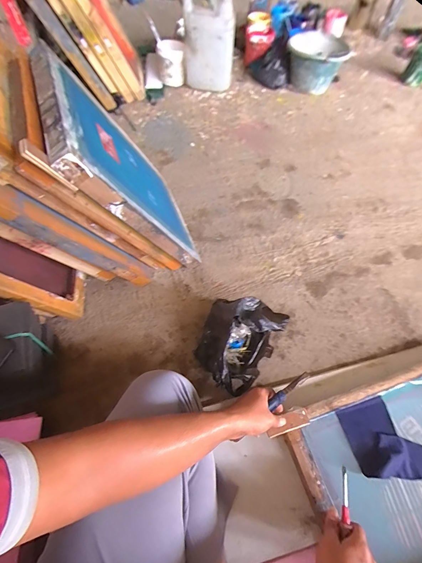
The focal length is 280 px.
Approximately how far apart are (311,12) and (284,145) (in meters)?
0.811

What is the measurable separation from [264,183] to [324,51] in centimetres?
65.0

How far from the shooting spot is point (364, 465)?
55.9cm

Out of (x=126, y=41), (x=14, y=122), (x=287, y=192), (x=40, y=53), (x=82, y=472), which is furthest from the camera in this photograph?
(x=126, y=41)

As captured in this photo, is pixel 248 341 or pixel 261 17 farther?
pixel 261 17

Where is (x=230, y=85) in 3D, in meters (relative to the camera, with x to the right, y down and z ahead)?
(0.083, -0.836, 1.203)

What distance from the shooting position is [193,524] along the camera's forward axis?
1.435ft

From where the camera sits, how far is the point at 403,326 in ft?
2.371

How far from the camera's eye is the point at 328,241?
84.8 cm

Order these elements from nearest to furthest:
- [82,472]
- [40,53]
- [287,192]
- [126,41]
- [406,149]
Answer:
[82,472] < [40,53] < [287,192] < [406,149] < [126,41]

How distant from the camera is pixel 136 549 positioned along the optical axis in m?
0.385

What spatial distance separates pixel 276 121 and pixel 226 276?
720 mm

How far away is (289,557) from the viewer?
498mm

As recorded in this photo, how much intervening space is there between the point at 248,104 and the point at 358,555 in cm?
136.0

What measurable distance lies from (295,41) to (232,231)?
0.865 meters

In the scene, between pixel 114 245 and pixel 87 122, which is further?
pixel 114 245

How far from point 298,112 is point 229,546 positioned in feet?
4.471

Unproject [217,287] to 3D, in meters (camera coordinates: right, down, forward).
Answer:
(0.017, 0.017, 0.778)

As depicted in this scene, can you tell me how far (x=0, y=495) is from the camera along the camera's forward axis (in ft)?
0.820

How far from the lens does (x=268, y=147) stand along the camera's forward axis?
3.411ft

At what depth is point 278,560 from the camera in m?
0.497

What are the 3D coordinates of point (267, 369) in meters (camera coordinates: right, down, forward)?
(0.135, 0.209, 0.667)

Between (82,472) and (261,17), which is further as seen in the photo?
(261,17)
